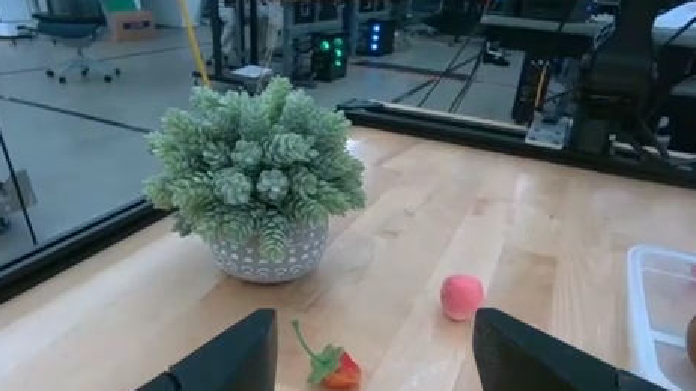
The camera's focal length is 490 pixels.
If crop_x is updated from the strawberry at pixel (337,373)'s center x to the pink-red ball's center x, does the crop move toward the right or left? Right.
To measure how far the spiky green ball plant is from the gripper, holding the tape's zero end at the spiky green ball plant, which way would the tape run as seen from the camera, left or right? Right.
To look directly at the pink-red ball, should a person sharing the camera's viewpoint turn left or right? Right.
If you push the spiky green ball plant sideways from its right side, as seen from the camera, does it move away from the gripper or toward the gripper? Away from the gripper.
